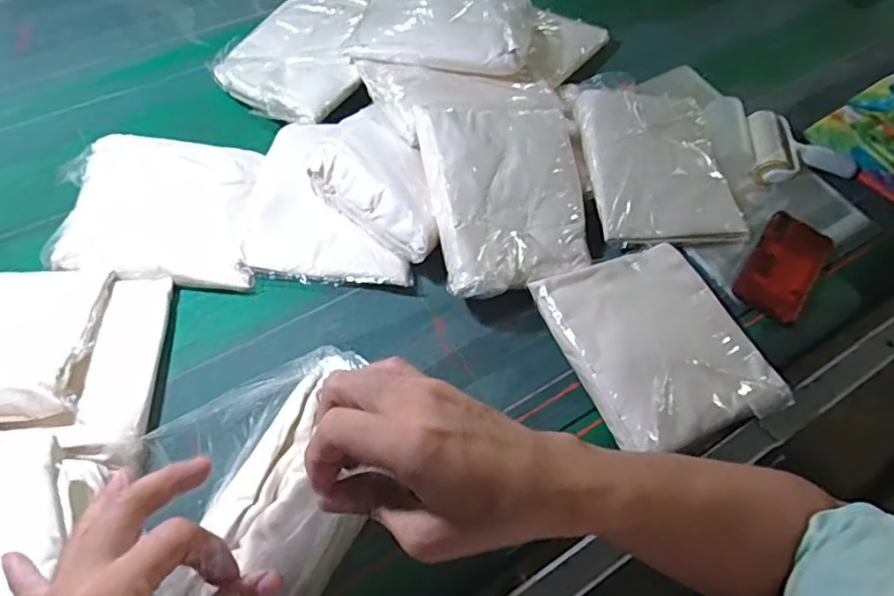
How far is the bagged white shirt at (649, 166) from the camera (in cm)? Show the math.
Edge pixels: (575, 97), (746, 237)
True size ≈ 28.3 cm
Size in the image = √((746 − 575)² + (237 − 97)²) = 221 px
Focal length ≈ 600 px
Distance = focal length × true size / size in the image = 600 × 28.3 / 221 = 76.8 cm
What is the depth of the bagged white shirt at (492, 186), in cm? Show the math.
Edge pixels: (453, 74), (499, 294)
True size ≈ 26.9 cm
Size in the image = √((499 − 453)² + (294 − 74)²) = 225 px
Distance = focal length × true size / size in the image = 600 × 26.9 / 225 = 71.7 cm
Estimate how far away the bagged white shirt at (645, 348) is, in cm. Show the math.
Edge pixels: (602, 261), (708, 436)
True size ≈ 22.2 cm
Size in the image = √((708 − 602)² + (436 − 261)²) = 205 px
Distance = focal length × true size / size in the image = 600 × 22.2 / 205 = 65.0 cm
